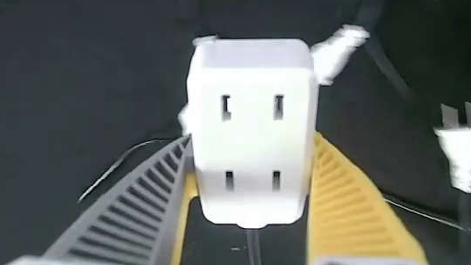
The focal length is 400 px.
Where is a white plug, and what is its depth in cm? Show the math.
Position in the image: (332, 53)
Opposite edges: (322, 41), (347, 61)
Apparent span = √((347 - 322)² + (61 - 41)²) = 32 px
Real span ≈ 2.1 cm
Depth = focal length × real span / apparent span = 400 × 2.1 / 32 = 26.2 cm
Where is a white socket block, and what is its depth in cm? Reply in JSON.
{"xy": [253, 88], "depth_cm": 10.1}
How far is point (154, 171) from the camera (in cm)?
10.7
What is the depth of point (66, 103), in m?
0.345
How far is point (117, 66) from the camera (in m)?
0.323
